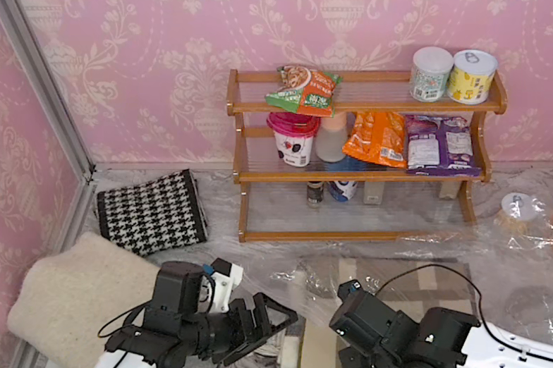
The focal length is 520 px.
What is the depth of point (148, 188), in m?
1.132
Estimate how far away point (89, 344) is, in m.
0.885
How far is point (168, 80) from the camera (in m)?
1.082
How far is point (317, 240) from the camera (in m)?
1.105
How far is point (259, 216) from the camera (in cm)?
113.9
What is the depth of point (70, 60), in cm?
104.9
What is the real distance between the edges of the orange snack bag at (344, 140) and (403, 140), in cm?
12.5
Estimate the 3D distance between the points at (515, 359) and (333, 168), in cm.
60.7
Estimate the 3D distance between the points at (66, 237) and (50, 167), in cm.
15.9
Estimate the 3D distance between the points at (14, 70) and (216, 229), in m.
0.490
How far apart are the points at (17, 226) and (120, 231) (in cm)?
18.6
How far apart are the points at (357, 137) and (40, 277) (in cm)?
64.7
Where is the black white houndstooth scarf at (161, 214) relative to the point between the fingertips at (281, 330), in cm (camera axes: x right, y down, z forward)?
-26.4, -18.1, 26.8
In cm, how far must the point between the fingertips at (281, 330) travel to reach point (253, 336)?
10.0
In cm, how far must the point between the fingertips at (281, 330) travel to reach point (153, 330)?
22.8
